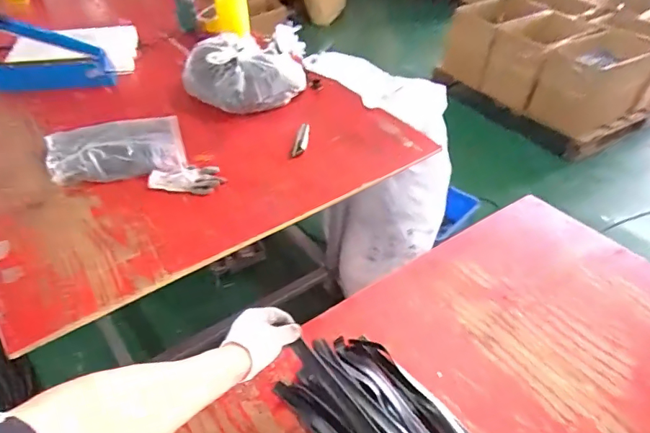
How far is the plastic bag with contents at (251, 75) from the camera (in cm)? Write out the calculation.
Edge pixels: (182, 83), (304, 66)
Actual span: about 40.9 cm
Span in the image = sqrt((304 - 182)^2 + (83 - 66)^2) = 123 px
Focal length: about 460 px
Depth = focal length * actual span / span in the image = 460 * 40.9 / 123 = 153.0 cm
